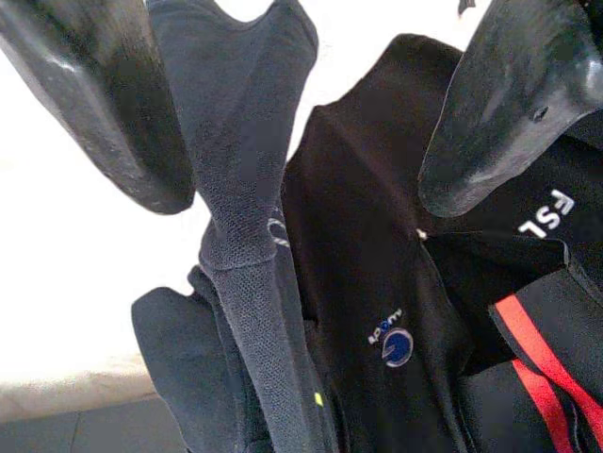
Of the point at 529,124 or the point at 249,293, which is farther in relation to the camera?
the point at 249,293

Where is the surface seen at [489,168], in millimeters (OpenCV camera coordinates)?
(36, -10, 73)

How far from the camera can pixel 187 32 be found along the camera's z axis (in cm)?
11.0

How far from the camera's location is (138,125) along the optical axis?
2.58 inches

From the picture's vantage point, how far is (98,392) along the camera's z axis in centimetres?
86.4

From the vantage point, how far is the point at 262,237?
107 millimetres

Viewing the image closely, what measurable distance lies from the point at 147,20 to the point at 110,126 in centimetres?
2.0

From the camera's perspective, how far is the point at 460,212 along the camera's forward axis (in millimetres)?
93

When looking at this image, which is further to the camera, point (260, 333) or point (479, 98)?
point (260, 333)

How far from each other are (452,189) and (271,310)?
5.6cm

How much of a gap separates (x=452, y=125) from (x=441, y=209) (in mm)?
23

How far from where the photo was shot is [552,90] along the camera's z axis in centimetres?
5.3

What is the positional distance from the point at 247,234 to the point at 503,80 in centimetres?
7.1

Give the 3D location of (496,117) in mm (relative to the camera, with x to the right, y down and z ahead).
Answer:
(32, -17, 64)

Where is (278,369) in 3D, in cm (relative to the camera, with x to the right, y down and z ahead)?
(-0.7, 4.0, 10.4)

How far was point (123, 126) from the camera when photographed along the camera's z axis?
0.06 metres

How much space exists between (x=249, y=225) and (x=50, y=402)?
1.03 m

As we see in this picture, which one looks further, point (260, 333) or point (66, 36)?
point (260, 333)

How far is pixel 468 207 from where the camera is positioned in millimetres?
89

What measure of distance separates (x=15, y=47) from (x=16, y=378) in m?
1.13

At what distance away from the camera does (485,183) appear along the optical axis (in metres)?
0.08
